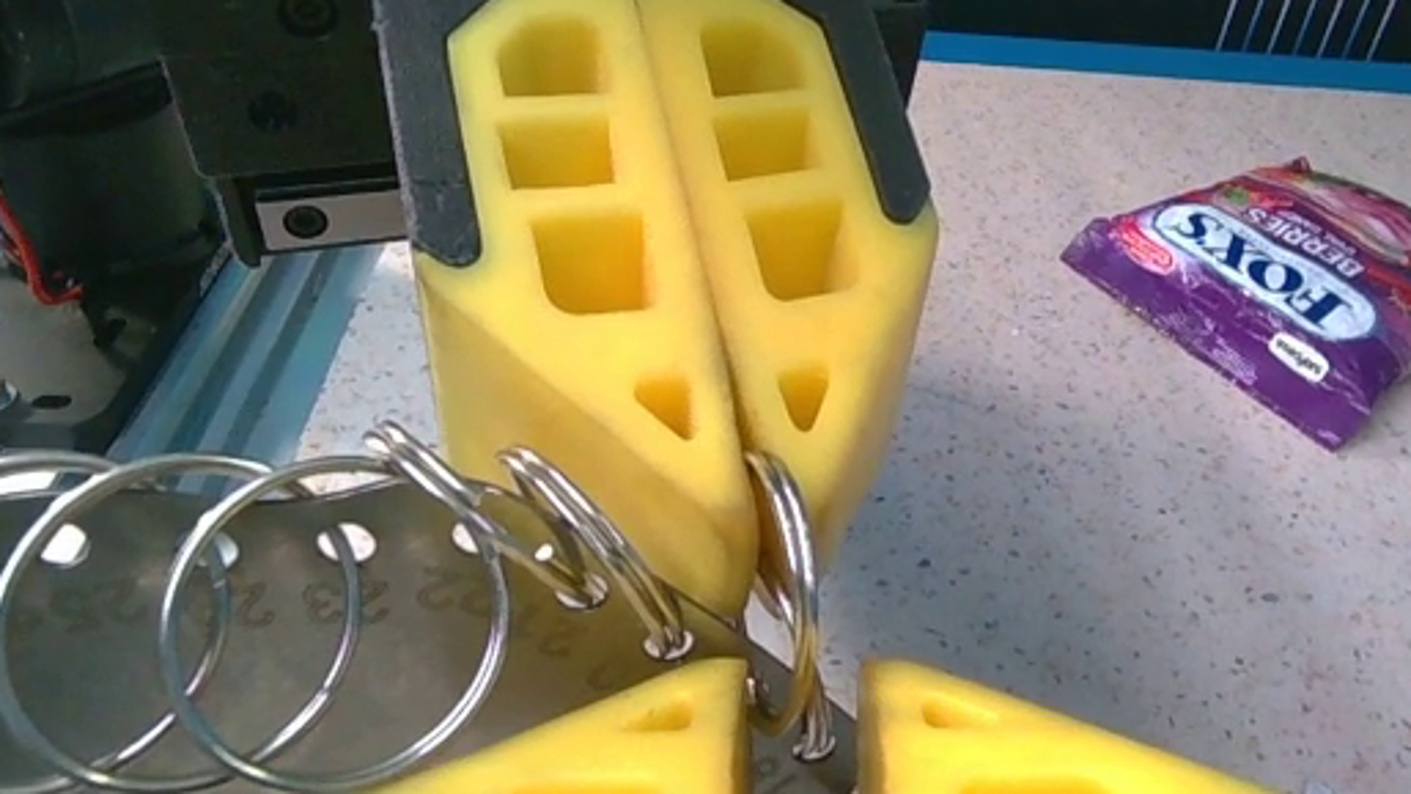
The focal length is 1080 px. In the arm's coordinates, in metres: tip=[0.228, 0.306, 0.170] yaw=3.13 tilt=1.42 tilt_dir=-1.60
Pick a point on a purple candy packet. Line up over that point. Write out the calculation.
Purple candy packet: pixel (1291, 276)
Going straight down, the gripper lands: below the image
Gap right in the image ≈ 0.212 m
Gap up in the image ≈ 0.299 m
Image right, in the arm's axes = (cos(yaw), sin(yaw)) = (cos(3.13), sin(3.13)) = (-1.000, 0.012)
Image up, in the arm's axes = (-sin(yaw), cos(yaw)) = (-0.012, -1.000)
Move = gap right × image right + gap up × image up = 0.212 × (-1.000, 0.012) + 0.299 × (-0.012, -1.000) = (-0.216, -0.296) m
Goal = tip + move = (0.228, 0.306) + (-0.216, -0.296) = (0.012, 0.010) m
Length of the move = √((-0.216)² + (-0.296)²) = 0.366 m
Already lined up (within 0.02 m)? 0.366 ≥ 0.02, so no
